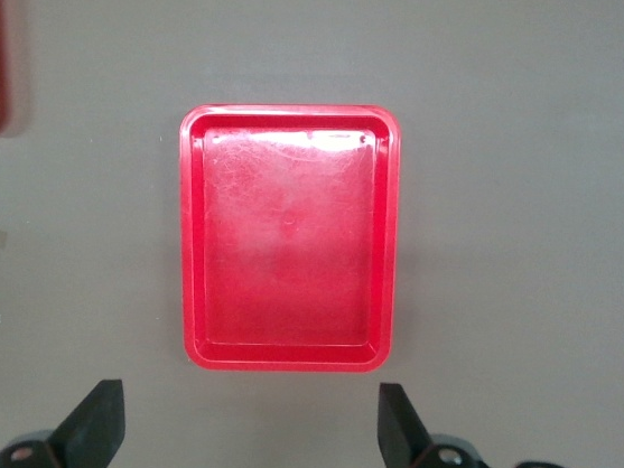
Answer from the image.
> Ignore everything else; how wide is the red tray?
10.4 inches.
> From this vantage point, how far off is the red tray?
21.1 inches.
